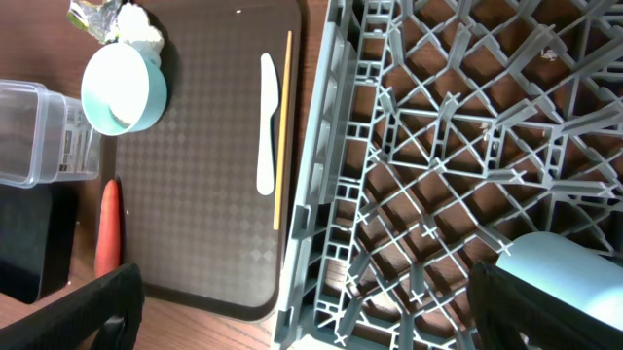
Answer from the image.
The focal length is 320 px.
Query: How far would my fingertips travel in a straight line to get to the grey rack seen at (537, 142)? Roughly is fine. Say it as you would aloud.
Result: Thirty centimetres.
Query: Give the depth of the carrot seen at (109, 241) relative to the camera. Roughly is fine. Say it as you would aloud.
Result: Forty-four centimetres.
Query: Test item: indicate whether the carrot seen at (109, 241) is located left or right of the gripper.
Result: Left.
